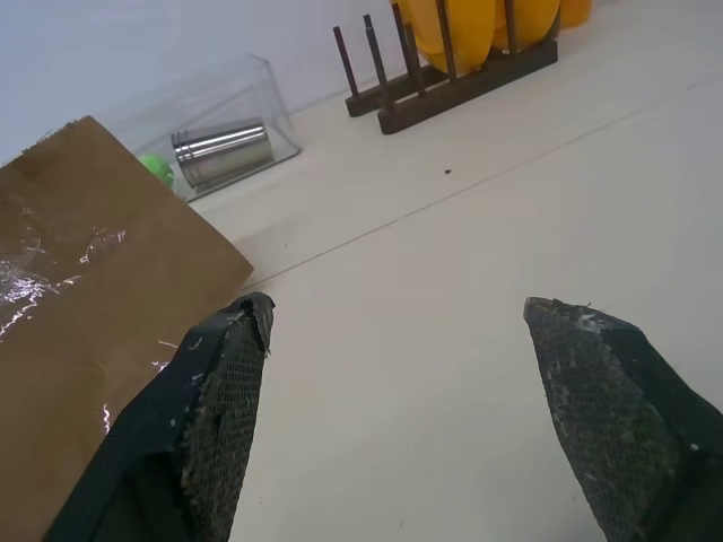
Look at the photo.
From the camera's viewpoint, the farther of the spot at pixel [547, 365] and the spot at pixel [216, 195] is the spot at pixel [216, 195].
As the crow flies, the spot at pixel [547, 365] to the spot at pixel [92, 173] is 0.255m.
The distance between the lens and the spot at pixel [92, 173] is 0.248m.
